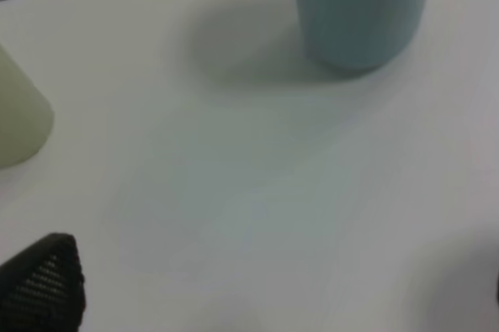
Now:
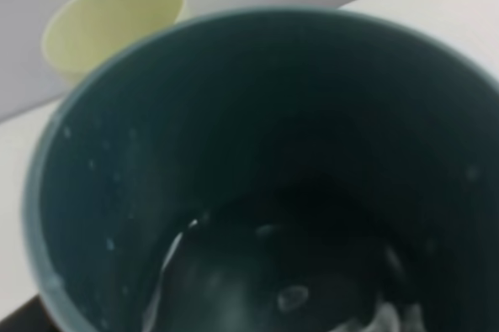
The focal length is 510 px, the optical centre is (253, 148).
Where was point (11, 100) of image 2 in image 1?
out of view
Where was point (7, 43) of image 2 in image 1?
out of view
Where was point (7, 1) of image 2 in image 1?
out of view
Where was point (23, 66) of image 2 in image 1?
out of view
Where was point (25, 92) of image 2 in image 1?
out of view
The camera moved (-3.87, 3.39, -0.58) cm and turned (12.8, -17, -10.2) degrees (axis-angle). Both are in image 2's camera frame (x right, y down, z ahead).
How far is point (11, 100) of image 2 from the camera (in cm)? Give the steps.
Same point in image 1: out of view, so can't triangulate
Estimated depth ≈ 31.1 cm
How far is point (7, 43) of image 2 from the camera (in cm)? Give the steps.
Same point in image 1: out of view, so can't triangulate
Estimated depth ≈ 28.6 cm
